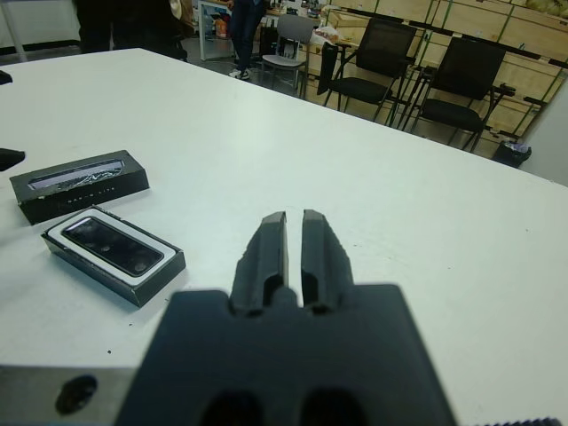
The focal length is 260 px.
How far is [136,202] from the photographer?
0.29m

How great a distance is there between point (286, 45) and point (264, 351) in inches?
133.77

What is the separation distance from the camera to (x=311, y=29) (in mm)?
2422

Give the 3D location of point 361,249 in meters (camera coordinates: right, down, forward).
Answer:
(0.075, 0.024, 0.289)

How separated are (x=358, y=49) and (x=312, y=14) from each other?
39.16 inches

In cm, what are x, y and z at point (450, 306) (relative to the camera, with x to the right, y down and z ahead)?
(15.0, 7.5, 25.0)

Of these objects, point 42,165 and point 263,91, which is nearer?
point 42,165

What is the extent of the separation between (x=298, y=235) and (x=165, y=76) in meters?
0.60

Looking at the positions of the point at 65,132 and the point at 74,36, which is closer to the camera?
the point at 65,132

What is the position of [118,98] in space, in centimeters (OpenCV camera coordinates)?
(-33.2, -24.7, 49.8)

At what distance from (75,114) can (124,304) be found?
0.40m

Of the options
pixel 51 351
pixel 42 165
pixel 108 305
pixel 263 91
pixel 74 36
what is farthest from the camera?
pixel 74 36

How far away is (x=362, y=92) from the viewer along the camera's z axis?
2029 millimetres

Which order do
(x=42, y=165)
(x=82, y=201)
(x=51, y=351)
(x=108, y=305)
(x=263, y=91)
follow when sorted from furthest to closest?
(x=263, y=91), (x=42, y=165), (x=82, y=201), (x=108, y=305), (x=51, y=351)

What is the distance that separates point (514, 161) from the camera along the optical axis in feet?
7.08

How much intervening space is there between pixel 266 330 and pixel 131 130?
0.46 m

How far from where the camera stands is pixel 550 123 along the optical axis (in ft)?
6.52

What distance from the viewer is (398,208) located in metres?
0.36

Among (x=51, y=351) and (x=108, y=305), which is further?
(x=108, y=305)

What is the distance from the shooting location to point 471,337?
0.23 meters

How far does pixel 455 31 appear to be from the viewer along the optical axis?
2.07 metres

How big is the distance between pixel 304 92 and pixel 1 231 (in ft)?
9.24

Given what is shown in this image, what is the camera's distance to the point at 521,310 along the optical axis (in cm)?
25.9
